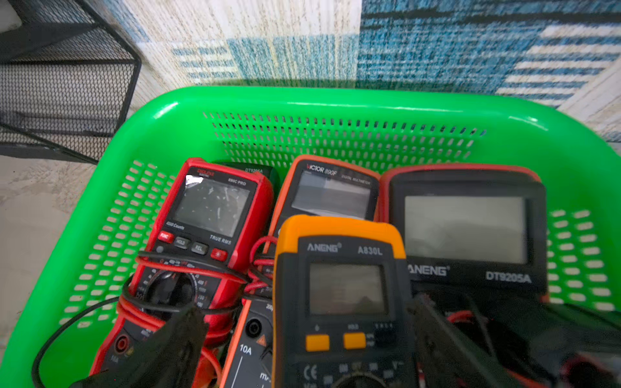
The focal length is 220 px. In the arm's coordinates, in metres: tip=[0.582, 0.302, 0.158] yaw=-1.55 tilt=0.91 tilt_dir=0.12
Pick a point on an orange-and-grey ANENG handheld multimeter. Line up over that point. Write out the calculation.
Orange-and-grey ANENG handheld multimeter: at (345, 289)
Spot straight below the gripper: (308, 316)
Offset right in the picture ≈ 0.017 m
Offset up in the picture ≈ 0.011 m
Picture right, in the arm's axes = (cos(yaw), sin(yaw)) = (cos(-1.55), sin(-1.55)) = (0.021, -1.000)
Picture up, in the arm's axes = (-sin(yaw), cos(yaw)) = (1.000, 0.021)
Move = offset right * picture right + offset up * picture up = 0.017 * (0.021, -1.000) + 0.011 * (1.000, 0.021) = (0.011, -0.017) m
New position = tip + move = (0.582, 0.302) + (0.011, -0.017) = (0.593, 0.285) m
Length of the move = sqrt(0.011^2 + (-0.017)^2) = 0.02025 m
Lined up to begin with (within 0.02 m)? 0.02025 >= 0.02, so no
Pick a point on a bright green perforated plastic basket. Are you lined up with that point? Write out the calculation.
Bright green perforated plastic basket: at (335, 99)
Spot straight below the gripper: (308, 316)
Offset right in the picture ≈ 0.018 m
Offset up in the picture ≈ 0.144 m
Picture right, in the arm's axes = (cos(yaw), sin(yaw)) = (cos(-1.55), sin(-1.55)) = (0.021, -1.000)
Picture up, in the arm's axes = (-sin(yaw), cos(yaw)) = (1.000, 0.021)
Move = offset right * picture right + offset up * picture up = 0.018 * (0.021, -1.000) + 0.144 * (1.000, 0.021) = (0.144, -0.015) m
New position = tip + move = (0.582, 0.302) + (0.144, -0.015) = (0.726, 0.287) m
Length of the move = sqrt(0.144^2 + (-0.015)^2) = 0.145 m
Lined up (within 0.02 m)? 0.145 >= 0.02, so no
